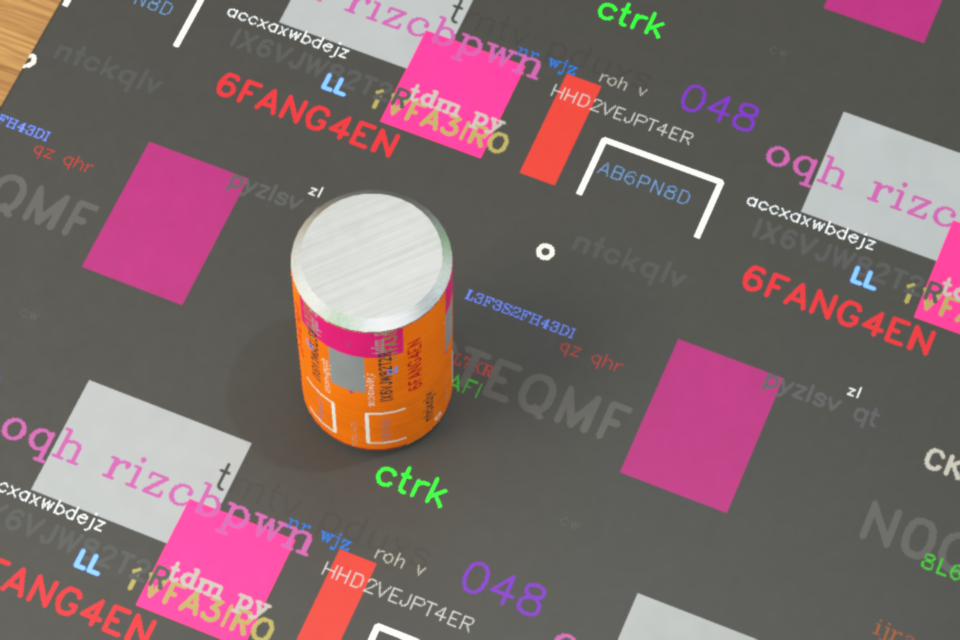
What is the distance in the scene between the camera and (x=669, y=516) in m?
1.39

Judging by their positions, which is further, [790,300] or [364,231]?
[790,300]

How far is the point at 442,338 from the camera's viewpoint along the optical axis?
1336 mm

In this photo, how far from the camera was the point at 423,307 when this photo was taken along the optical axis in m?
1.30

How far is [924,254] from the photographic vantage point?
1446 millimetres

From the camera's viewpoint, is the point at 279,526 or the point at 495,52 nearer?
the point at 279,526

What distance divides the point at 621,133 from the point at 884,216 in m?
0.13

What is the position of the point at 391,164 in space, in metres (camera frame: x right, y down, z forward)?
(-0.041, -0.071, 1.465)

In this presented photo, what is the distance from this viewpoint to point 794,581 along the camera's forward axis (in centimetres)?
137.2

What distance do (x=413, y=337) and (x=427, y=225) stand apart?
0.152 feet

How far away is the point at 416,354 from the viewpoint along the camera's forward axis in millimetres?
1323

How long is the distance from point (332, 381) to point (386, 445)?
58 mm

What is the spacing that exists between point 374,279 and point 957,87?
33.7 cm

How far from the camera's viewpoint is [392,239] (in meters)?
1.31

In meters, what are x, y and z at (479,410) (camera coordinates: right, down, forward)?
(0.000, 0.040, 1.408)

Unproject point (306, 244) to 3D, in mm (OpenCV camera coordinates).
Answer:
(-71, -31, 1307)

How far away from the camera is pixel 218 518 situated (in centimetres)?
138.4

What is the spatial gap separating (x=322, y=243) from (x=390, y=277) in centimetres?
3.2

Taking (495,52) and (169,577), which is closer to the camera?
(169,577)

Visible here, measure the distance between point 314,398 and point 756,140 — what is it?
0.25m

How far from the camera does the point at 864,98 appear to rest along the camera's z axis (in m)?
1.48
